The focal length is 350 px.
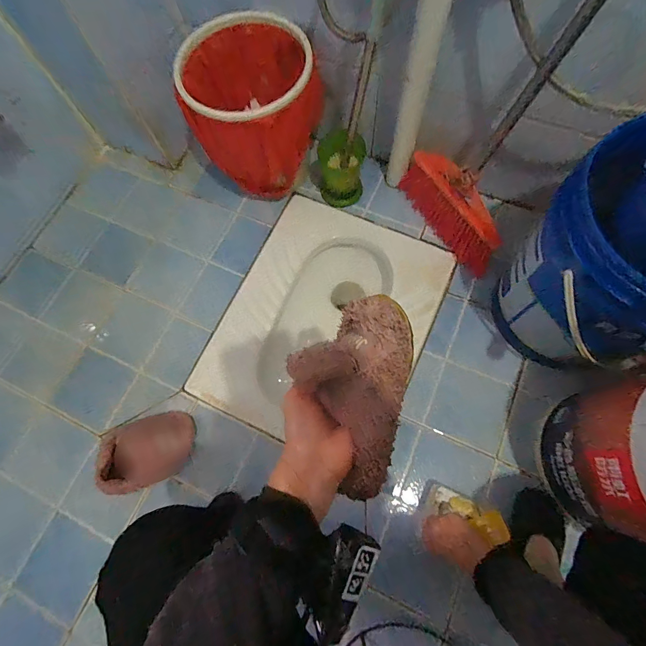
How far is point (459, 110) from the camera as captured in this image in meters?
0.682

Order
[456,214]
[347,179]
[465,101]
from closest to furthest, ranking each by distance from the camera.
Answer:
[465,101] < [456,214] < [347,179]

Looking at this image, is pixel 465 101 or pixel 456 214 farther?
pixel 456 214

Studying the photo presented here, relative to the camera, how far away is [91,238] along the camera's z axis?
900mm

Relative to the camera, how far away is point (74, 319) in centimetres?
82.8

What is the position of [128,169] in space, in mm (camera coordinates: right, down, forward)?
(-533, -421, 972)

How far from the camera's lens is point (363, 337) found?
12.97 inches

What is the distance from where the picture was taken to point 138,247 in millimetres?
888

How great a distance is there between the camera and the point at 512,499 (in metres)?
0.652

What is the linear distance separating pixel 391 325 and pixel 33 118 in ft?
3.218

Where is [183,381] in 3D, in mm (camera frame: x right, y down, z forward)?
(-302, 127, 769)

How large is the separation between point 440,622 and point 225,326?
2.242 ft

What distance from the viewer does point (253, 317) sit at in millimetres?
808

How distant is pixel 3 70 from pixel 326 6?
67.7 centimetres

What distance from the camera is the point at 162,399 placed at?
0.752 meters

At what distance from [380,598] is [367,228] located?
75.0 centimetres

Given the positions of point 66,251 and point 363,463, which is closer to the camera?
point 363,463

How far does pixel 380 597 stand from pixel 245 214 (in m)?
0.857

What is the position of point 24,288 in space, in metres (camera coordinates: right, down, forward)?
(-0.724, -0.084, 0.860)

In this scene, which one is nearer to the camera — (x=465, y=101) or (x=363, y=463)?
(x=363, y=463)

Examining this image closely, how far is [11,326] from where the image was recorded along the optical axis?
82.7cm

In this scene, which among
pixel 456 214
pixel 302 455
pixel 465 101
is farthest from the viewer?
pixel 456 214

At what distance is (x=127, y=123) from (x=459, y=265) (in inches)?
37.41
